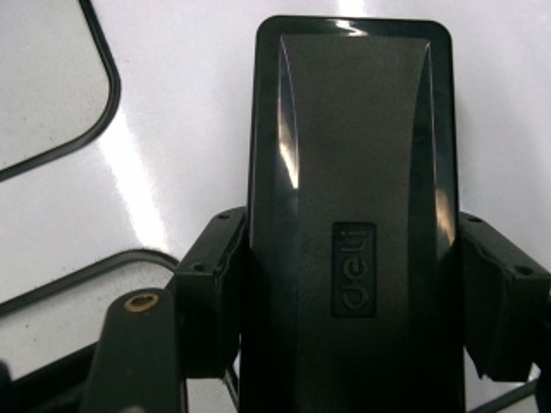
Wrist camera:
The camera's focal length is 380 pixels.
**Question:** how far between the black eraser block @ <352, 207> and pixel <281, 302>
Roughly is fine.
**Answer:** ~2cm

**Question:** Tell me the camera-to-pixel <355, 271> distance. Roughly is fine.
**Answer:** ~7cm

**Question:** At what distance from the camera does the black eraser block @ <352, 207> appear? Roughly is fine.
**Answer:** ~7cm

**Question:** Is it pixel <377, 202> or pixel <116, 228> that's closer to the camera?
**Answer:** pixel <377, 202>

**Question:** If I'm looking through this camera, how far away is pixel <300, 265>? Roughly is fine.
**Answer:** ~7cm

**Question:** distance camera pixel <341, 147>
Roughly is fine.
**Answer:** ~8cm

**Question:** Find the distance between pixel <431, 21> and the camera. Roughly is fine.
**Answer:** ~8cm

